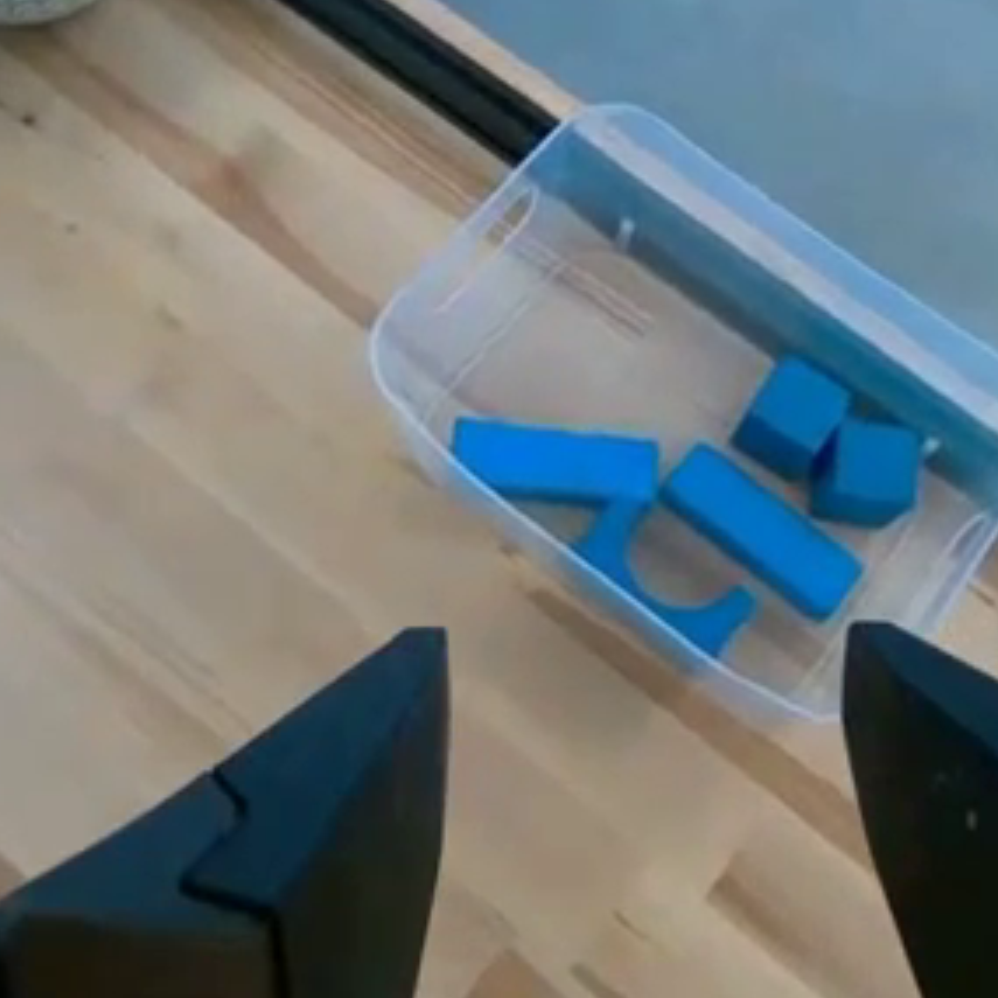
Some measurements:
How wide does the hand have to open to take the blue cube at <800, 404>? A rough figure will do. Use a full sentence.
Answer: The real-world width of the blue cube at <800, 404> is close to 3 centimetres.
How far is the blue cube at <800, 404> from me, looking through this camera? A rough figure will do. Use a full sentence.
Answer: The camera sees the blue cube at <800, 404> at a depth of 42 centimetres.
